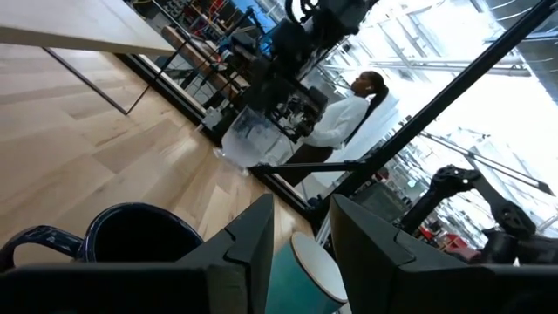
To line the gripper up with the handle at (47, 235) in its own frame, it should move 15.7 cm left and 4.9 cm down.
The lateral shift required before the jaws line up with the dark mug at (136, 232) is 12.7 cm left.
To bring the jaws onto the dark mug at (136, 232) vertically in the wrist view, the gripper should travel 7.7 cm down.
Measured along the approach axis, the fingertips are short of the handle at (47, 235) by 5.1 cm.
